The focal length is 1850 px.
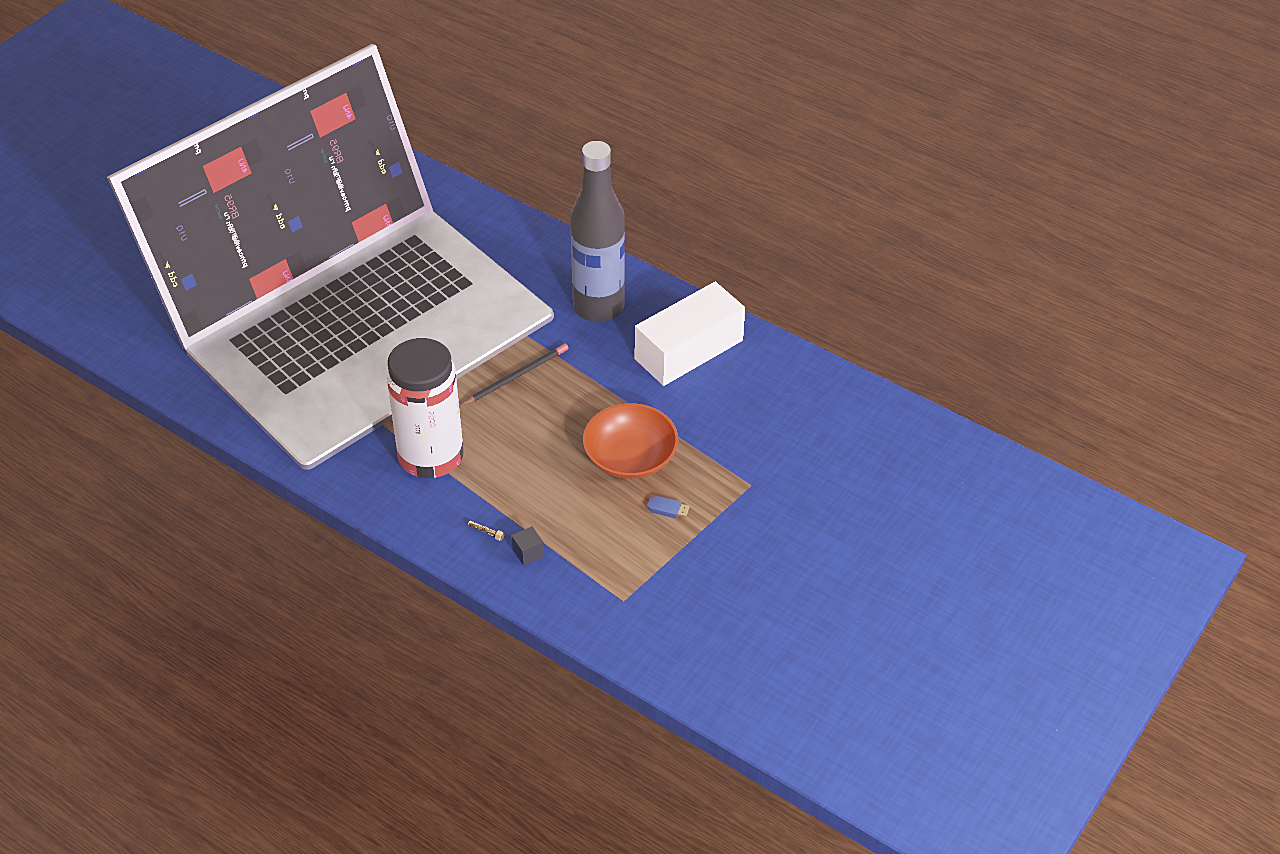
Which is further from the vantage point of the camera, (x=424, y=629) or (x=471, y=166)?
(x=471, y=166)

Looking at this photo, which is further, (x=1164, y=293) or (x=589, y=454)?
(x=1164, y=293)

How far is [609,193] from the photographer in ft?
6.591

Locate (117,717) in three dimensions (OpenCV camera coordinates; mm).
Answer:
(-701, 390, 2477)

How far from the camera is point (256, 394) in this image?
203.3cm

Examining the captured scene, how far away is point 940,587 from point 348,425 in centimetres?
65.5

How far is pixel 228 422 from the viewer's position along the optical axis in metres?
2.022

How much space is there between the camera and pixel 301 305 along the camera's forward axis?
212.5 centimetres

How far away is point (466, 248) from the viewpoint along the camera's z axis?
2190mm

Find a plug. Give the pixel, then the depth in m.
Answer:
[667,507], 1.936 m

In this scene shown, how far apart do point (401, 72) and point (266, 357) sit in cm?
144.3

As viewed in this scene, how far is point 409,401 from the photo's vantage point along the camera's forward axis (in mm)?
1874

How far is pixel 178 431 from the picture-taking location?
80.16 inches

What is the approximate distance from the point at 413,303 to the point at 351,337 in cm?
8.6

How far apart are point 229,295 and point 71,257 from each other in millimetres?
237

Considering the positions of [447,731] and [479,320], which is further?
[447,731]

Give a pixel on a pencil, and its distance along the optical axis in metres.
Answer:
(516, 374), 2.062 metres

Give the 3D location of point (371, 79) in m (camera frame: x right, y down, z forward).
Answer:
(-0.310, -0.401, 2.134)

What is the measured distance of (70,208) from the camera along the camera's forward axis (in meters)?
2.250
